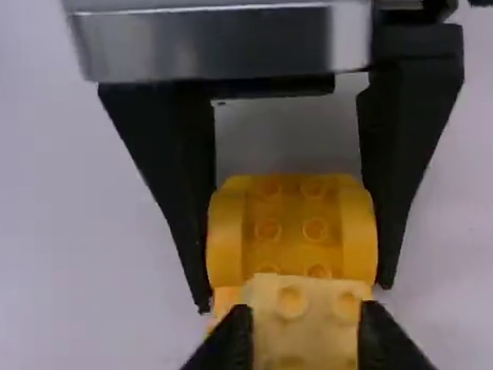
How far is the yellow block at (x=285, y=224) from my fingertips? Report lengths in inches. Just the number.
2.0
